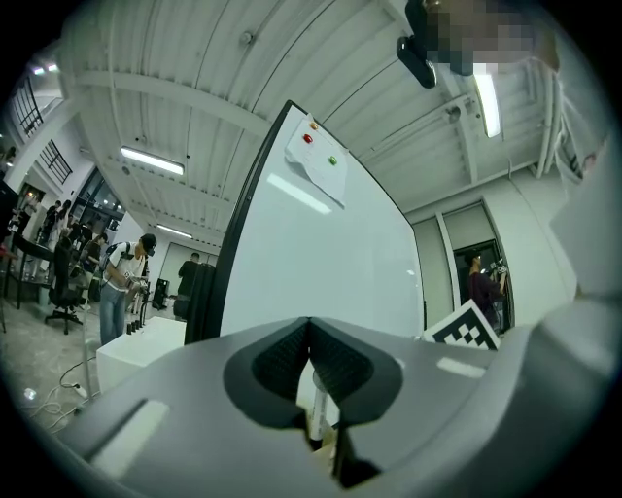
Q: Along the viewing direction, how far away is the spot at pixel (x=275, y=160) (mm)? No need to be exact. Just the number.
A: 255
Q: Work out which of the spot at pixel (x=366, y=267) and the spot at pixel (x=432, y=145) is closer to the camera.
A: spot at pixel (x=366, y=267)
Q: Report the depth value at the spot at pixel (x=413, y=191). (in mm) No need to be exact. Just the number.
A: 1939
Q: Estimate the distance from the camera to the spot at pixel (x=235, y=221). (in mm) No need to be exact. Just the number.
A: 181
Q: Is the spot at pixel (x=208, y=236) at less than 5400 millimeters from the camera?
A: Yes
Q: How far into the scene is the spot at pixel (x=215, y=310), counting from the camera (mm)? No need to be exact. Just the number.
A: 141
